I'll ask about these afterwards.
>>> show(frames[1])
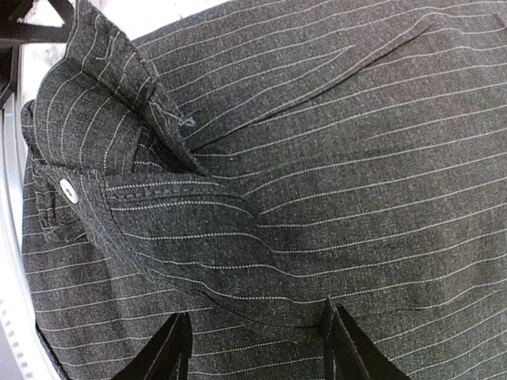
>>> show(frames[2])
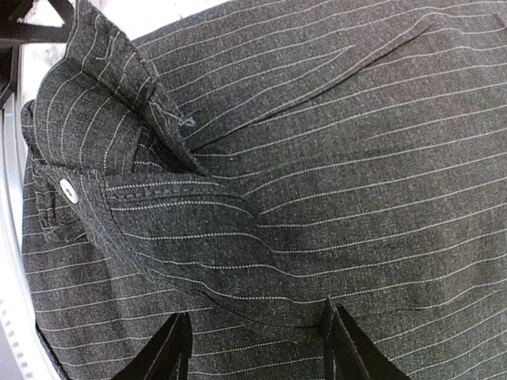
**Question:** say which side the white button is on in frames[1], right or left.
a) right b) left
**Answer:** b) left

